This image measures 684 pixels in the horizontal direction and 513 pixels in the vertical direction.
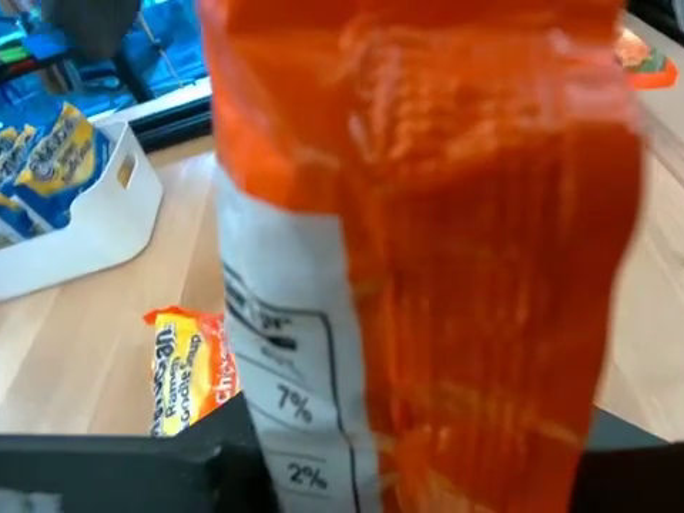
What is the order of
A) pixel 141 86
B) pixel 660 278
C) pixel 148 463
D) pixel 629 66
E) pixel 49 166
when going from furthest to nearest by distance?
pixel 141 86, pixel 49 166, pixel 629 66, pixel 660 278, pixel 148 463

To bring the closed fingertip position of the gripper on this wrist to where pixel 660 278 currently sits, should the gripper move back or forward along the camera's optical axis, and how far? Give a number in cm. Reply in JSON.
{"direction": "forward", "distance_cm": 15.6}

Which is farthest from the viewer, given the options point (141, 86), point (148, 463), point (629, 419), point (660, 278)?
point (141, 86)

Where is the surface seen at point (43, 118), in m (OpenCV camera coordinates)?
(-0.294, -0.135, 0.451)

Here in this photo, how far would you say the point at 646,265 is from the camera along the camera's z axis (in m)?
0.273

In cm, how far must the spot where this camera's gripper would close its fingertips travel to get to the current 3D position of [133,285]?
35.5

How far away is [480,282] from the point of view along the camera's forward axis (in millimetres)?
49

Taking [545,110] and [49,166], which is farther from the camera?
[49,166]

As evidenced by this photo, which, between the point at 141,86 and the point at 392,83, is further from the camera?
the point at 141,86

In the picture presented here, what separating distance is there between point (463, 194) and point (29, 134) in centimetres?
50.6

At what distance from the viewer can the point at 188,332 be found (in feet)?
0.953

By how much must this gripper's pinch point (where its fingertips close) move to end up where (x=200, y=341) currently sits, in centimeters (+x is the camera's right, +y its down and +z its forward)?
(-9.7, 3.2, 17.3)

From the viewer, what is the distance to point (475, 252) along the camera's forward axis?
0.048 m

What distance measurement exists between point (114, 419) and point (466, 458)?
12.48 inches

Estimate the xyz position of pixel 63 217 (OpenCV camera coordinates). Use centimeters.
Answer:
(-24.4, -3.4, 40.0)

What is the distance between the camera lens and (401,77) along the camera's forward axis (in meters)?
0.048

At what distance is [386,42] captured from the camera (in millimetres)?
49

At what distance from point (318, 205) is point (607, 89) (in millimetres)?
32

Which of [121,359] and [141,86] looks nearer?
[121,359]

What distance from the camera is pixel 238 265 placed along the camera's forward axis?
5.4 cm

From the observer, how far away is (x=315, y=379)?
5.5cm

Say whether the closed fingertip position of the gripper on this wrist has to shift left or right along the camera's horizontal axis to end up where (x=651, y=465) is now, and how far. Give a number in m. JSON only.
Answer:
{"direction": "right", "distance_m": 0.018}

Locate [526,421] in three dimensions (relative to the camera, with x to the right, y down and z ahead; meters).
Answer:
(0.021, 0.019, 0.053)

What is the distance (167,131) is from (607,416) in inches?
23.95

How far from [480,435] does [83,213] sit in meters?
0.413

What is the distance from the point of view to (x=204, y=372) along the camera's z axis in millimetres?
261
